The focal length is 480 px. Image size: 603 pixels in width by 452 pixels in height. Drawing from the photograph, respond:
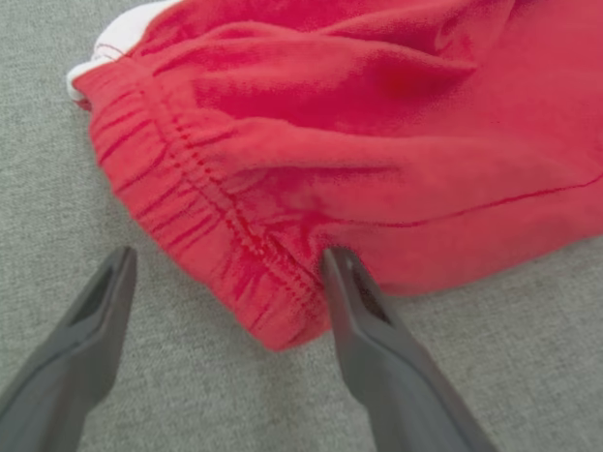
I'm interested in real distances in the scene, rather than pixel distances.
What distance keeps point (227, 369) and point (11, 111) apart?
115 millimetres

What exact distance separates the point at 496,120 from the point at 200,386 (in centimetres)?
13.2

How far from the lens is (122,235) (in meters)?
0.132

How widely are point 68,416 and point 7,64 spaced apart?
0.149 meters

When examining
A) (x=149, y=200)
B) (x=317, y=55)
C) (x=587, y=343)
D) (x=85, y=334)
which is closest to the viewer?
(x=85, y=334)

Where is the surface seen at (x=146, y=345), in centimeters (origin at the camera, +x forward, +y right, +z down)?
(12.0, -4.1, 3.2)

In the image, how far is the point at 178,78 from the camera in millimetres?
116

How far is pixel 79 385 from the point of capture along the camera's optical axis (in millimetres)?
73

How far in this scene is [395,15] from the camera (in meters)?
0.147

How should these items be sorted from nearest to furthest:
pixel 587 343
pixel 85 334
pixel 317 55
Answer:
1. pixel 85 334
2. pixel 317 55
3. pixel 587 343

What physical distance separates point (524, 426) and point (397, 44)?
0.114 meters

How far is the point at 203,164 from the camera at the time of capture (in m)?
0.104

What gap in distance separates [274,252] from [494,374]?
0.075 metres

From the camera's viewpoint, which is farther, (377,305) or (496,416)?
(496,416)

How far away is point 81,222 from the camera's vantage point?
0.434ft

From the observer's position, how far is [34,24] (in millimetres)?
173

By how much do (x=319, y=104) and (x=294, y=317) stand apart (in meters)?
0.060

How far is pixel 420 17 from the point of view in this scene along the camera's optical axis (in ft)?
0.495

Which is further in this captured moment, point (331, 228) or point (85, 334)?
point (331, 228)

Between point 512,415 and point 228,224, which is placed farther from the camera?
point 512,415

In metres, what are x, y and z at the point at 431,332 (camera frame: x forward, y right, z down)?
(0.140, 0.035, 0.030)

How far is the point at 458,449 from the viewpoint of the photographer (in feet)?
0.219

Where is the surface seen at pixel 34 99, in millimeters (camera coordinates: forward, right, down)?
(152, -94, -45)
